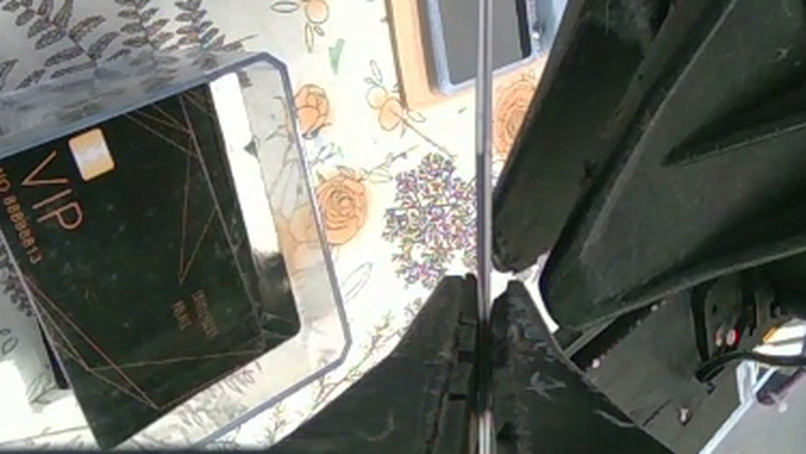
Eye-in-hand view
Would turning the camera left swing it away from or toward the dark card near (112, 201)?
toward
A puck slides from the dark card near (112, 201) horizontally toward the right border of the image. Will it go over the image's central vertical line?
yes
